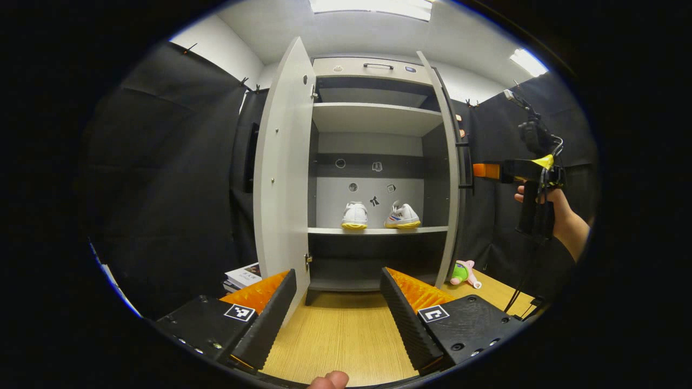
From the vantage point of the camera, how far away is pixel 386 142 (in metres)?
0.728

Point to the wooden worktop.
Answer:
(340, 329)

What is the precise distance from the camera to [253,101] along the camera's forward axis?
0.910 metres

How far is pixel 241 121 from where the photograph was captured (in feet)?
2.904

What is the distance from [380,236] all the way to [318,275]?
0.329 metres

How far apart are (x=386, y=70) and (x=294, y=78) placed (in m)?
0.395

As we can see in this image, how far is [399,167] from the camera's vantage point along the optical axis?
2.413ft

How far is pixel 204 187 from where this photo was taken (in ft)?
2.218

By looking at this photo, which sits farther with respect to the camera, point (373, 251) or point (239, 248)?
point (239, 248)

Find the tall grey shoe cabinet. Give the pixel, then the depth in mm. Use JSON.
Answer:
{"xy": [373, 119], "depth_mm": 576}

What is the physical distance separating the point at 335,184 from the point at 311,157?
20.0 cm

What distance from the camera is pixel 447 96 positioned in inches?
16.86

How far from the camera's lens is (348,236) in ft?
2.350

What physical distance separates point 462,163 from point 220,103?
1242mm

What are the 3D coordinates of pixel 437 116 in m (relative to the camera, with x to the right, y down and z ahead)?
(0.322, -0.319, 0.474)

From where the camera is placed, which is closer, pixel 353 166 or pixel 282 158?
pixel 282 158

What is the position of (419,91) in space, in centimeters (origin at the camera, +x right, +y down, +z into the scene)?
(30.0, -48.1, 52.0)

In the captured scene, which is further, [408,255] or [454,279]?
[408,255]

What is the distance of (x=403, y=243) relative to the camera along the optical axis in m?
0.716
